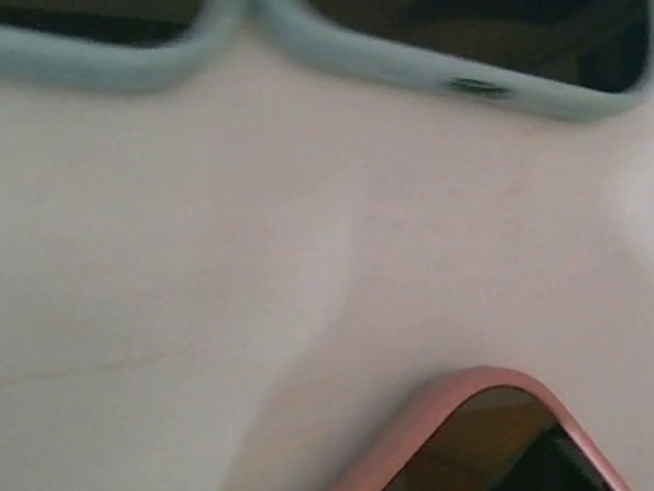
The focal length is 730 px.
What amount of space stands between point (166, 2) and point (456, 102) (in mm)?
47

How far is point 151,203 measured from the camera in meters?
0.098

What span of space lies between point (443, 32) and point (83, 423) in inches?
2.87

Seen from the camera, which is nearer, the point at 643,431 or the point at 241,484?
the point at 241,484

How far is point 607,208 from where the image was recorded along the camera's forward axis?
4.96 inches

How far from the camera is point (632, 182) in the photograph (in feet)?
0.423

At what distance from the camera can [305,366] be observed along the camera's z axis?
0.335ft

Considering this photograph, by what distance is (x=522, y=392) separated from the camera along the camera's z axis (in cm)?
10.5

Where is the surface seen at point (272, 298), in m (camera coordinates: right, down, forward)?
(-0.007, 0.007, 0.102)

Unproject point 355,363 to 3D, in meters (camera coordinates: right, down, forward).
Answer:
(0.004, 0.017, 0.105)

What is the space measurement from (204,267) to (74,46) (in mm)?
30

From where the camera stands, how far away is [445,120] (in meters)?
0.116

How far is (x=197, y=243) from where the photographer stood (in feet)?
0.327

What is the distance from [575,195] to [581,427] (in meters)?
0.041

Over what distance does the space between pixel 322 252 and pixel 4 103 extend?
0.044 m

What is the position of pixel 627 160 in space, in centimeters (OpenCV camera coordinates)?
(5.5, -1.6, 12.9)

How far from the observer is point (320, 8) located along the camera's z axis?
0.331 ft

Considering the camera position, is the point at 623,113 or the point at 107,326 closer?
the point at 107,326

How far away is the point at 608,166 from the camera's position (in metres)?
0.128

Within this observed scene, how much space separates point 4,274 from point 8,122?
0.73 inches
